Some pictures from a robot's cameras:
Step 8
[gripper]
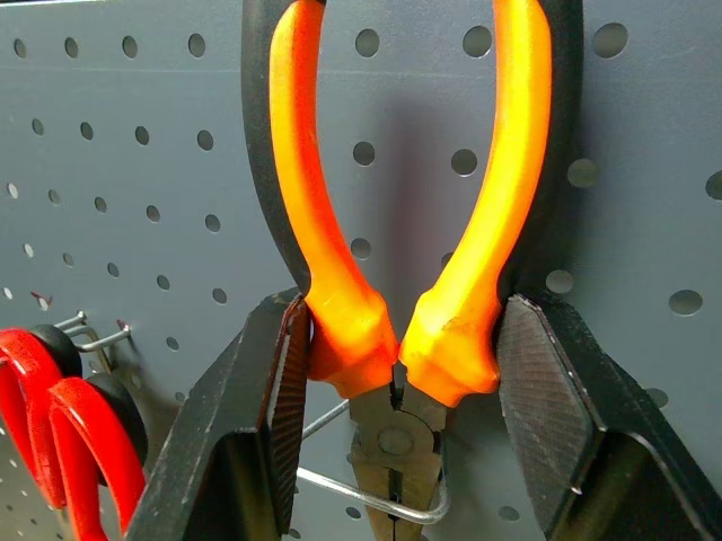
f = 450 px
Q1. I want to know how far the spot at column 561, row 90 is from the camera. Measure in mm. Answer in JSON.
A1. {"result_mm": 71}

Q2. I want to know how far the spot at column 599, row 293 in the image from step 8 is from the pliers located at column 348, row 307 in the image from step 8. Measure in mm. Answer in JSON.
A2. {"result_mm": 59}

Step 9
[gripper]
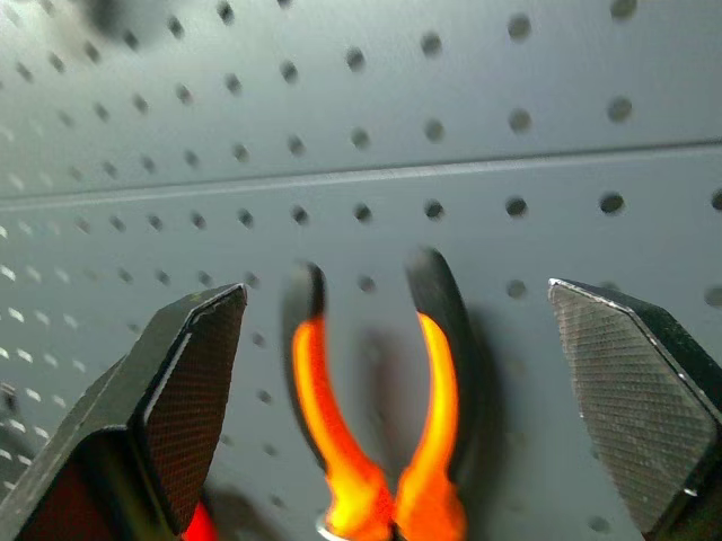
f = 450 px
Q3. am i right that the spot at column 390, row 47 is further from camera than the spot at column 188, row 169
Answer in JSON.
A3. {"result": false}

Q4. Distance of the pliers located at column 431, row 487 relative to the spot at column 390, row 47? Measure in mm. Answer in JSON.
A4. {"result_mm": 143}

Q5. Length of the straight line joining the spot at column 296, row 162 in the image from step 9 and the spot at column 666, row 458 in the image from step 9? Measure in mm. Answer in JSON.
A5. {"result_mm": 141}

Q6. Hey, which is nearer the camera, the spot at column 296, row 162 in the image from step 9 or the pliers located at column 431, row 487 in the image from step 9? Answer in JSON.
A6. {"result": "pliers located at column 431, row 487 in the image from step 9"}

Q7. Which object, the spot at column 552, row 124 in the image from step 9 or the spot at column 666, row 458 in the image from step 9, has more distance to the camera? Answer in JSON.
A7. {"result": "spot at column 552, row 124 in the image from step 9"}

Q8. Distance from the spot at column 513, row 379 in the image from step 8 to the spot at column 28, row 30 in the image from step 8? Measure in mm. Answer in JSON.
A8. {"result_mm": 173}

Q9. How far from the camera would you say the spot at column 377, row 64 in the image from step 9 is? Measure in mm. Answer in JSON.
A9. {"result_mm": 148}

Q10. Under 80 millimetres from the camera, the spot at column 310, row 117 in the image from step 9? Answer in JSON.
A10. {"result": false}

